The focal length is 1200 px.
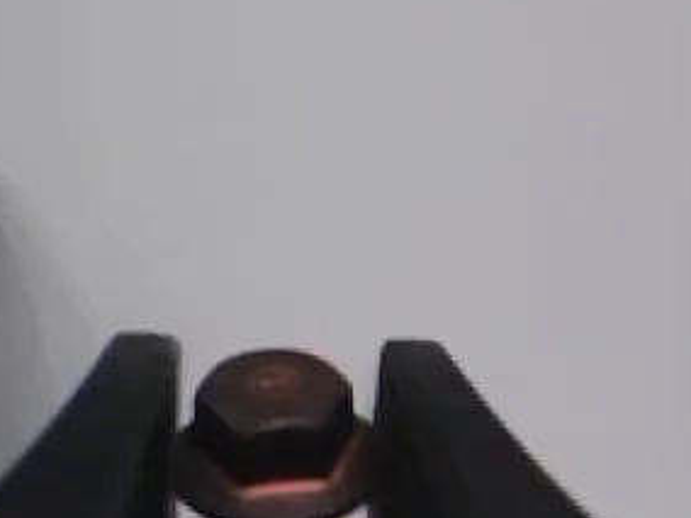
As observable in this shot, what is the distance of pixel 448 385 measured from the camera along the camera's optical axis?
0.108m

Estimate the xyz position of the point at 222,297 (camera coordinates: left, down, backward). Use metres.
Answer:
(0.089, 0.028, -0.877)

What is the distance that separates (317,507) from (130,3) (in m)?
0.833

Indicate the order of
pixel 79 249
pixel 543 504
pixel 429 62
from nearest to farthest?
pixel 543 504 < pixel 429 62 < pixel 79 249

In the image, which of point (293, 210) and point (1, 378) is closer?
point (293, 210)

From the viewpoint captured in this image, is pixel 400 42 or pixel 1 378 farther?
pixel 1 378

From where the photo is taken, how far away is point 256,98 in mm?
855

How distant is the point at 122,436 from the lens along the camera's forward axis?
9.5 centimetres

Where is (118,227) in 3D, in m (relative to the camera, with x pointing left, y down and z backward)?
(0.175, -0.024, -0.917)

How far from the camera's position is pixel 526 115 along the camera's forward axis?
2.515 feet

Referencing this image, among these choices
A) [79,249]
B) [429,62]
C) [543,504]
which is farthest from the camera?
[79,249]

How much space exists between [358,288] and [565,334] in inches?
5.62

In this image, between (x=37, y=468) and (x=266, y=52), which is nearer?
(x=37, y=468)

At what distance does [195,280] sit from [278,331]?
0.255 feet

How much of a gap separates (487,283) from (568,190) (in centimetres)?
7.9

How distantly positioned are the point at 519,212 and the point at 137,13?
0.337m

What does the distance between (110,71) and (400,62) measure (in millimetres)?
247

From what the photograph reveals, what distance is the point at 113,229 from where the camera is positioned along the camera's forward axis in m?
0.920

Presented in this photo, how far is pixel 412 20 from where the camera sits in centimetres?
79.7

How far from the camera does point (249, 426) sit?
114 mm

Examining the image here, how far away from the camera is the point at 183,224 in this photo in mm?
889

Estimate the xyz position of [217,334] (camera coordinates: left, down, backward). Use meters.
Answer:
(0.093, 0.055, -0.880)

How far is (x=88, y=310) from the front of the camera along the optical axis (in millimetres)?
935
